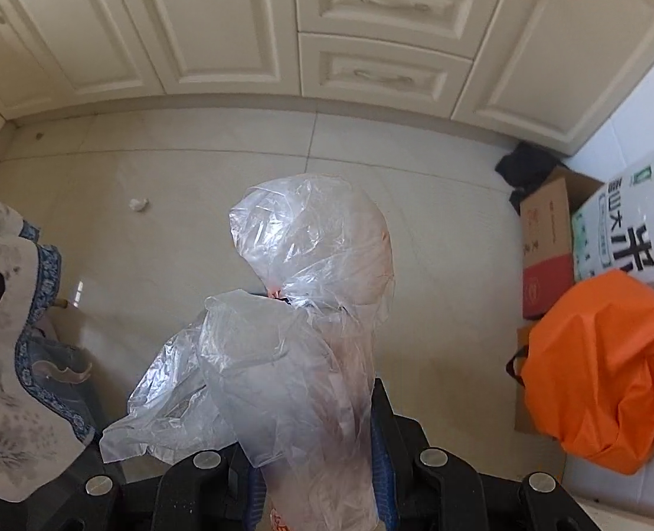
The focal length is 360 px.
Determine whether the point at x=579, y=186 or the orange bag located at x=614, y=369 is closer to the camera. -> The orange bag located at x=614, y=369 is in front.
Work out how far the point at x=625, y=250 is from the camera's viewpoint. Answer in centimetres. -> Roughly 49.6 centimetres from the viewpoint.
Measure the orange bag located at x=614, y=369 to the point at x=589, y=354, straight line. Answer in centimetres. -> The distance is about 6.1 centimetres.
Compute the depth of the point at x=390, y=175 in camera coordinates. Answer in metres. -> 0.909 metres from the camera.
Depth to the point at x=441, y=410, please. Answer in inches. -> The camera is 28.5 inches from the point at x=441, y=410.
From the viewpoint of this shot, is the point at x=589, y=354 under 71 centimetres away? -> yes
